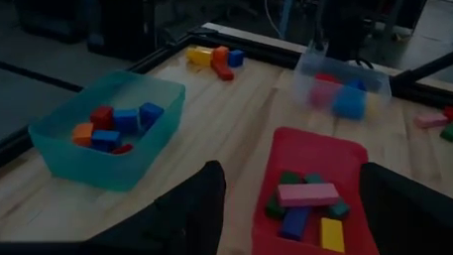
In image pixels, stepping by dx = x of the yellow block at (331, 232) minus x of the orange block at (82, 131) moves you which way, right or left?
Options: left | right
right
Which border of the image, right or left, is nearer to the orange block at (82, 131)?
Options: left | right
left
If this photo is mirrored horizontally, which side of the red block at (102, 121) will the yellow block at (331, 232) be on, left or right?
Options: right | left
left
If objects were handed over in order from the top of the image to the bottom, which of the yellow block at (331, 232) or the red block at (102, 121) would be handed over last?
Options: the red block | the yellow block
the yellow block
